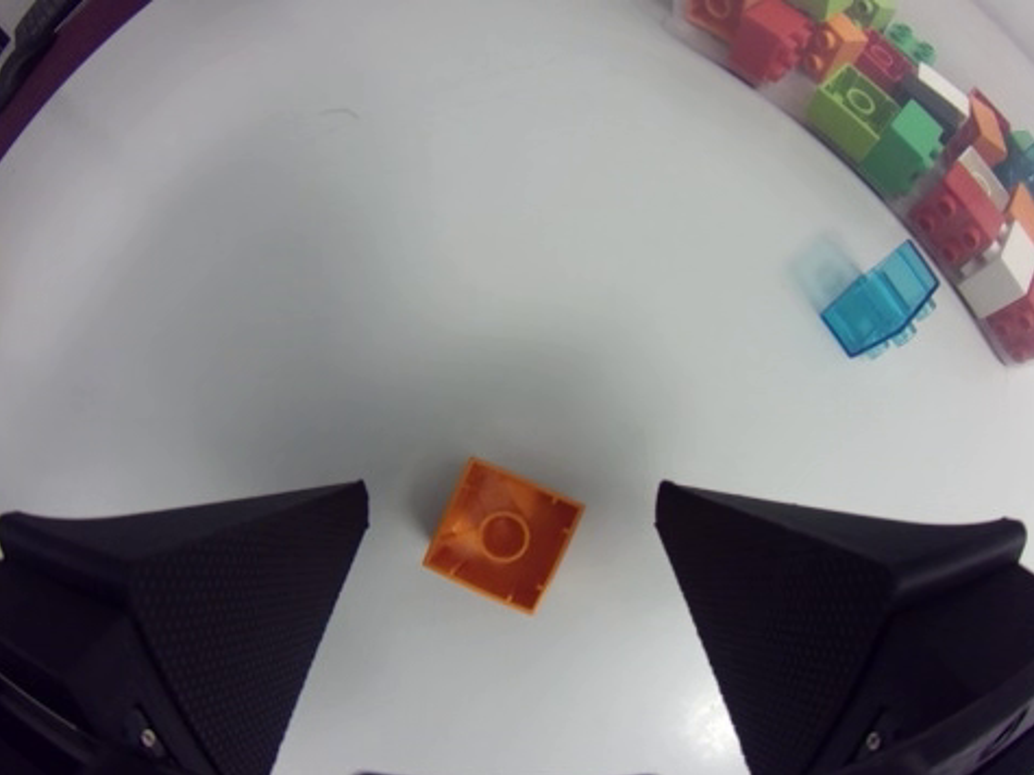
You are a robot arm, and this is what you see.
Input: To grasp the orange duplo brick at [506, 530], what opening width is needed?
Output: 3.1 cm
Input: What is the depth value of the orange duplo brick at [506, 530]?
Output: 12.2 cm
